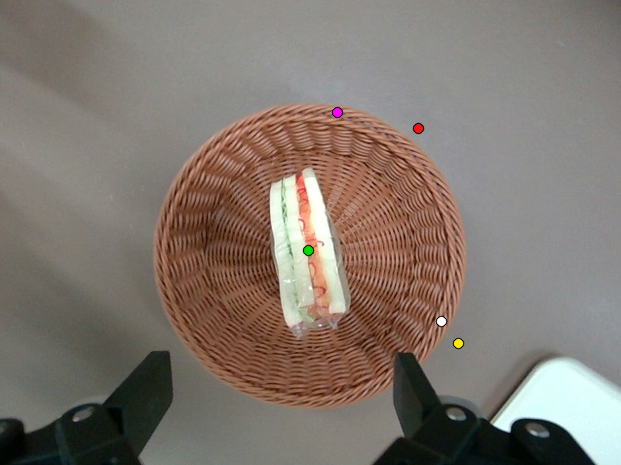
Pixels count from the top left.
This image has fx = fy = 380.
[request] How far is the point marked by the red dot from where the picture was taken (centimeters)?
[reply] I'd say 38.8 centimeters.
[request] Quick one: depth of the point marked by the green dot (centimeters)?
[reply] Somewhere near 30.8 centimeters.
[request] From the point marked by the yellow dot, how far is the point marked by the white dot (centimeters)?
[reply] Around 8.4 centimeters, point to point.
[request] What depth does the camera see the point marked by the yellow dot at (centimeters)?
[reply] Looks like 42.0 centimeters.
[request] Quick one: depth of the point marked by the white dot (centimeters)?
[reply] 35.8 centimeters.
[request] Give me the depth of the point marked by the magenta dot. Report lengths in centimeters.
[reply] 33.2 centimeters, roughly.
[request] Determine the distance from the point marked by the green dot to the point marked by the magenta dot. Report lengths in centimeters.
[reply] The distance is about 12.4 centimeters.
